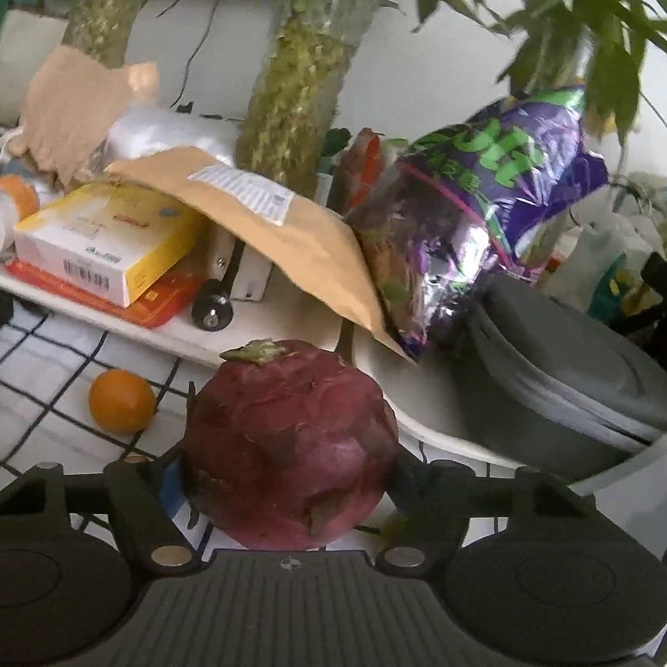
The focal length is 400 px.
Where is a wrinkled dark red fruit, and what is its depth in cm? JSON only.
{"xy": [290, 443], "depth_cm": 9.6}
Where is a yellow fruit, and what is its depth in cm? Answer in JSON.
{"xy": [122, 400], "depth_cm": 15.8}
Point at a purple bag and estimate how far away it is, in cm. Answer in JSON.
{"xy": [478, 189], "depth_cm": 20.2}
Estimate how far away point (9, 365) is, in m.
0.17
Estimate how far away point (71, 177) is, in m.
0.25
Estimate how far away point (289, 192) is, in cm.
26.0
